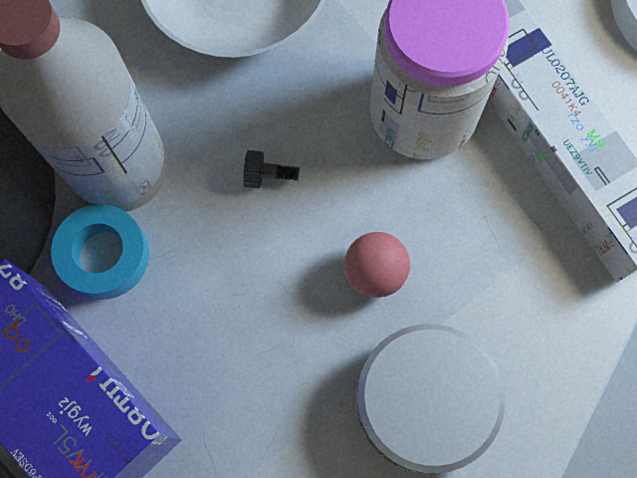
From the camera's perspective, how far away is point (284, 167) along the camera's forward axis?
1.793ft

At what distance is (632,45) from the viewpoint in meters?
0.58

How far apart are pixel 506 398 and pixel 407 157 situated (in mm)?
167

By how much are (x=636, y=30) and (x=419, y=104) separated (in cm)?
19.1

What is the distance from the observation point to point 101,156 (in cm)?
46.6

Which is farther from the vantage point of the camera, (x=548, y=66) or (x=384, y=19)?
(x=548, y=66)

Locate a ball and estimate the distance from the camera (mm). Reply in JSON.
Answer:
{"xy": [376, 264], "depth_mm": 503}

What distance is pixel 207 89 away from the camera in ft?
1.90

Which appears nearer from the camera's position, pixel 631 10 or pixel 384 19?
pixel 384 19

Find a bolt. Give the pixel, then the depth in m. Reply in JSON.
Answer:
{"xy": [265, 170], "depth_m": 0.544}

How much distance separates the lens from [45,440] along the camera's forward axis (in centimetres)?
44.6

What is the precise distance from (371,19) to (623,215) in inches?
8.54

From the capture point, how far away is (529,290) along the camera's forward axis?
540 mm

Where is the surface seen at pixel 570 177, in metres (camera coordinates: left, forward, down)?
(-0.154, 0.521, -0.037)

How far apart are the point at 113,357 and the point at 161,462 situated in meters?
0.07

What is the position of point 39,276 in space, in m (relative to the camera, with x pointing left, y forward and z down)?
(0.178, 0.544, 0.024)

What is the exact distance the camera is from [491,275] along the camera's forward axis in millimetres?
541

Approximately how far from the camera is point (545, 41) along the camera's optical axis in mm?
544
